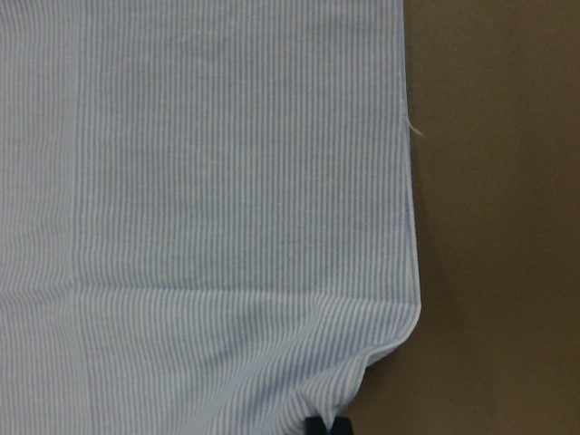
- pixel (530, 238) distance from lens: 0.188 meters
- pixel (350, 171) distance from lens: 0.192 meters
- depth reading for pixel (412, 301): 0.189 meters
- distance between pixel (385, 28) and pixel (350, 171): 0.067 meters
